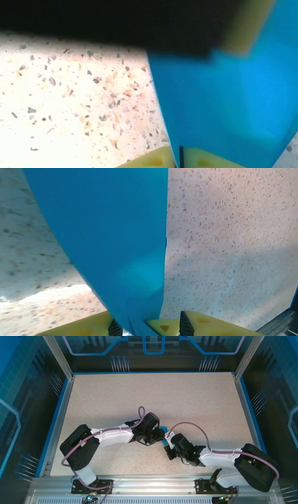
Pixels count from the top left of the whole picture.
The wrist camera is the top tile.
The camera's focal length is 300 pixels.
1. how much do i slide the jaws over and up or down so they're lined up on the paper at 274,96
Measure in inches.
Right by 1.5 inches / up by 0.2 inches
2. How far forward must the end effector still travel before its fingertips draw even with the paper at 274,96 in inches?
1.2 inches
